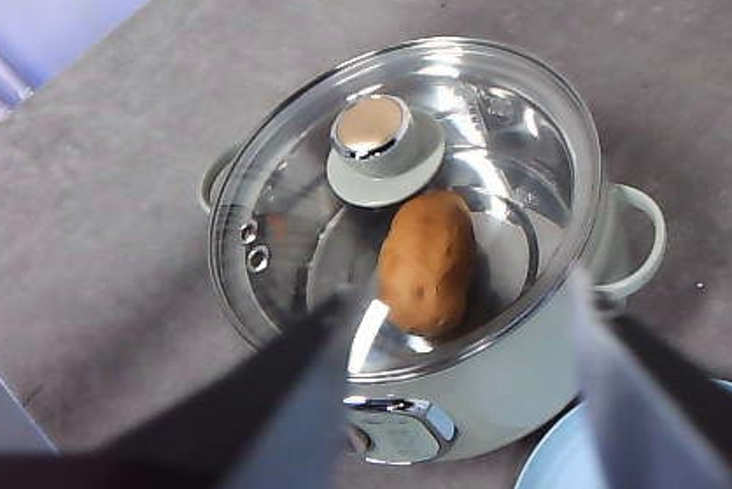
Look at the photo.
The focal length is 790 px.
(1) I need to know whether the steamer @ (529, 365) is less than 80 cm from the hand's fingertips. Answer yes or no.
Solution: yes
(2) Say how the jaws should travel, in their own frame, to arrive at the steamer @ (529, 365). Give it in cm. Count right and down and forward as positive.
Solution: 3.3, 18.6, 23.7
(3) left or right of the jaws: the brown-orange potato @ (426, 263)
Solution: left
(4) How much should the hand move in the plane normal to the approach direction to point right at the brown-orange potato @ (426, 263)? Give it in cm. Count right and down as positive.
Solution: -2.5, 15.6
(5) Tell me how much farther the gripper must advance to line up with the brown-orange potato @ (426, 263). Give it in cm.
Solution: 29.4
